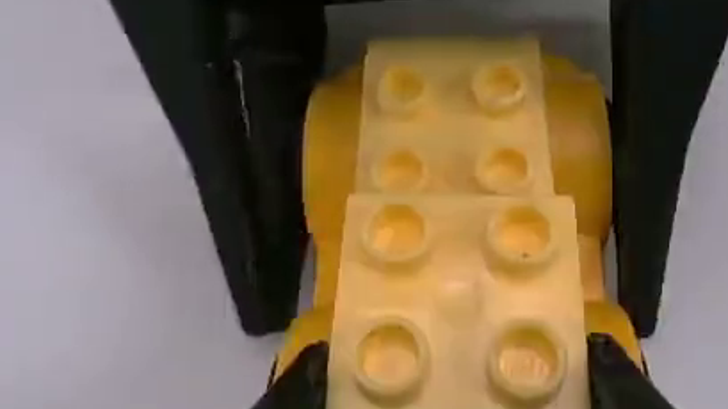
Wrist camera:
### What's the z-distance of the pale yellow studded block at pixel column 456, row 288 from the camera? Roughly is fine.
91 mm

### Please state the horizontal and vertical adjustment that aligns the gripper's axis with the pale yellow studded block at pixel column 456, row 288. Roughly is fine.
left by 1 mm, then up by 13 mm

